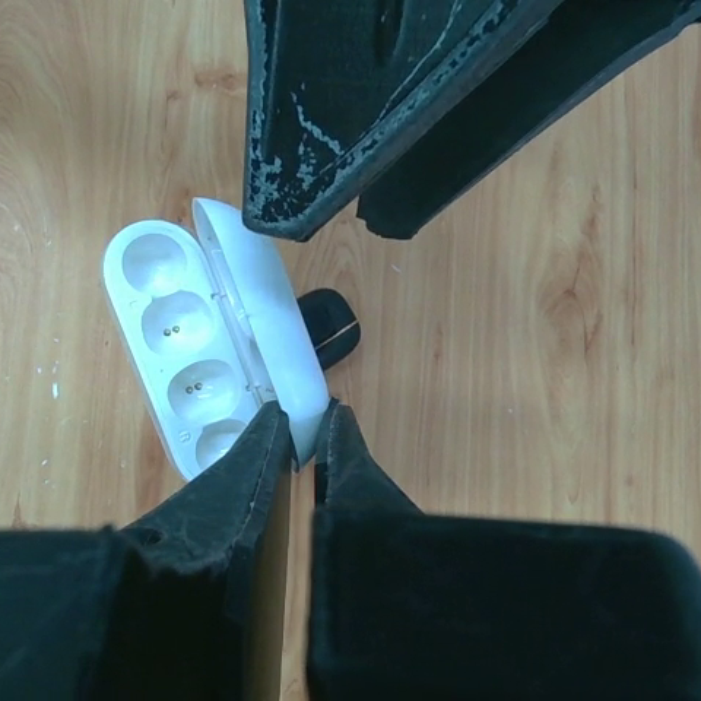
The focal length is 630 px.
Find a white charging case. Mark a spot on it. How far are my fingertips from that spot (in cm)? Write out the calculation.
Where the fingertips would meet: pixel (297, 422), depth ≈ 14.9 cm
White charging case: pixel (197, 288), depth ≈ 14.5 cm
Forward = object depth - fingertip depth = 14.5 - 14.9 = -0.4 cm
Right of the fingertips ≈ -2.3 cm
Down from the fingertips ≈ -3.1 cm
Total distance = √(forward² + right² + down²) = √((-0.4)² + (-2.3)² + (-3.1)²) = 3.9 cm
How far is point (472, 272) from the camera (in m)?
0.432
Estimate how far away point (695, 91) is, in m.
0.522
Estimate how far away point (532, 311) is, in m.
0.444
